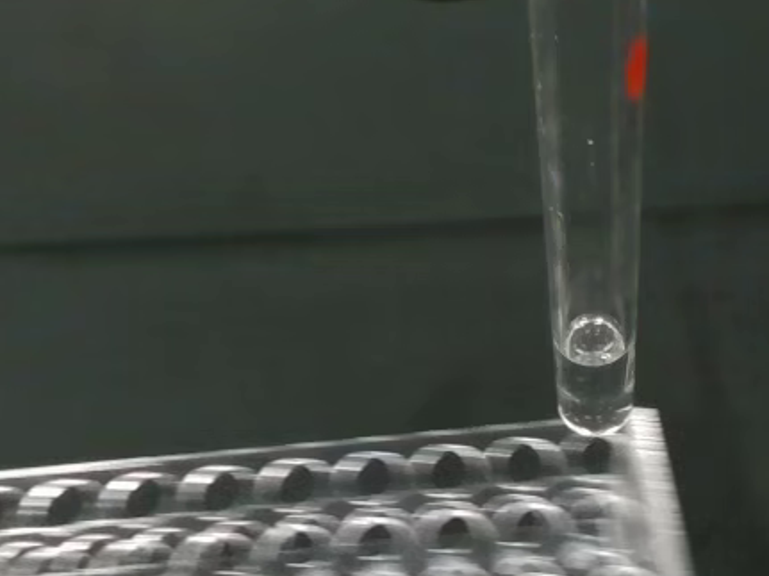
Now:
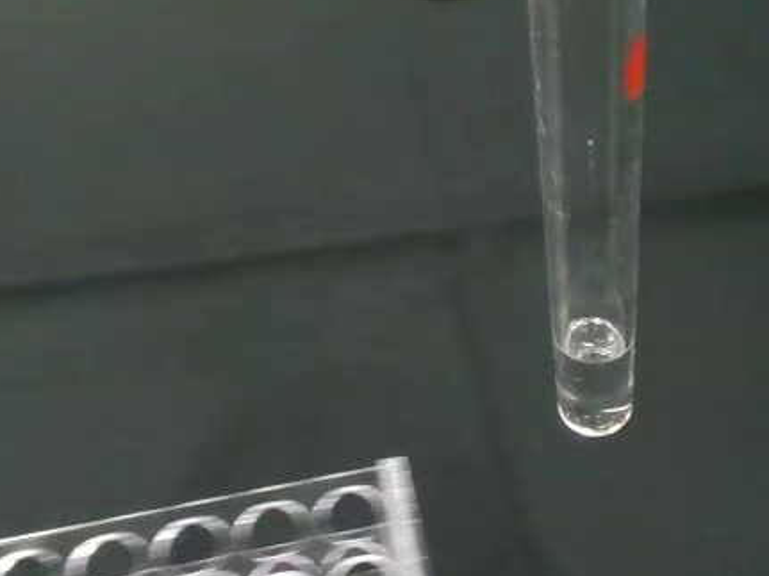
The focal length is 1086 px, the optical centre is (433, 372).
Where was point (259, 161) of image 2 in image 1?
[491, 129]
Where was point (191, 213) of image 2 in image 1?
[426, 173]
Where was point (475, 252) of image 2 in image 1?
[702, 228]
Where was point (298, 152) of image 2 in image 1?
[529, 122]
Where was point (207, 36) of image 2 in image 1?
[444, 9]
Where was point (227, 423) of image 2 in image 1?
[458, 371]
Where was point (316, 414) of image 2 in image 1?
[543, 370]
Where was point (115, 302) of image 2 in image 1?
[354, 251]
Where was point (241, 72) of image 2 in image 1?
[476, 44]
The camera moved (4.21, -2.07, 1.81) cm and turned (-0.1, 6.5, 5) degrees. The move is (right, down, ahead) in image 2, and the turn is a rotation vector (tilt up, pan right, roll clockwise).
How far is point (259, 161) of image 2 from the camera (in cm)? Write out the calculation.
Match in image 1: (491, 129)
Lens distortion: small
Without the rotation = (491, 129) rotated by (0.1, -6.5, -5) degrees = (346, 128)
Shift in x = 346 − 259 = 87 px
Pixels from centre = 346 − 433 = -87 px
Depth = (focal length × move right − pixels from centre × move ahead) / shift = (1086 × 4.21 − (-87) × 1.81) / 87 = (4572.06 − (-157.47)) / 87 = 4729.53 / 87 = 54.4 cm
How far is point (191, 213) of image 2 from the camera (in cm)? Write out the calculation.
Match in image 1: (426, 173)
Lens distortion: small
Without the rotation = (426, 173) rotated by (0.1, -6.5, -5) degrees = (285, 176)
Shift in x = 285 − 191 = 94 px
Pixels from centre = 285 − 433 = -148 px
Depth = (focal length × move right − pixels from centre × move ahead) / shift = (1086 × 4.21 − (-148) × 1.81) / 94 = (4572.06 − (-267.88)) / 94 = 4839.94 / 94 = 51.5 cm
